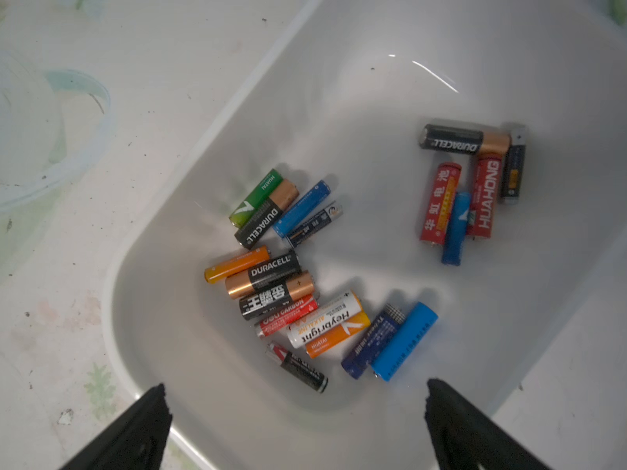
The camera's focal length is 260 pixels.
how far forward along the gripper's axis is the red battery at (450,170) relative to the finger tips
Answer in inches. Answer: Roughly 4.3 inches
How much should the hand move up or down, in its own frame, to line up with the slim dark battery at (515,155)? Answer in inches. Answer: Up by 2.3 inches
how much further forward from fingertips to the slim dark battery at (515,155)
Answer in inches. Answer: Roughly 4.4 inches
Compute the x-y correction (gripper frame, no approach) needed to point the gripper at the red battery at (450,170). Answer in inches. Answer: Right by 4.1 inches, up by 2.0 inches
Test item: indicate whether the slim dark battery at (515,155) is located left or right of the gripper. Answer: Right
